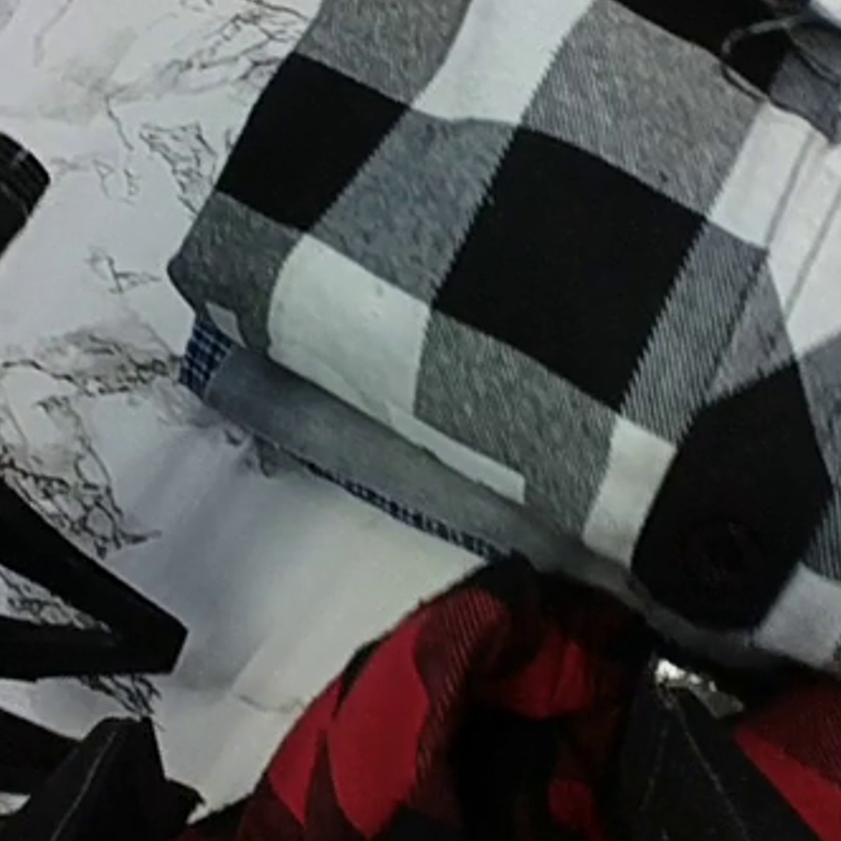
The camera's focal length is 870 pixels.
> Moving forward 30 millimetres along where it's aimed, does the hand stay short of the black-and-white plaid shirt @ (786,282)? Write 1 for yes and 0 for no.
1
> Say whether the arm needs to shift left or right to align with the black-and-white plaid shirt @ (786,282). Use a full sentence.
Relative to the end effector, the black-and-white plaid shirt @ (786,282) falls on the right.
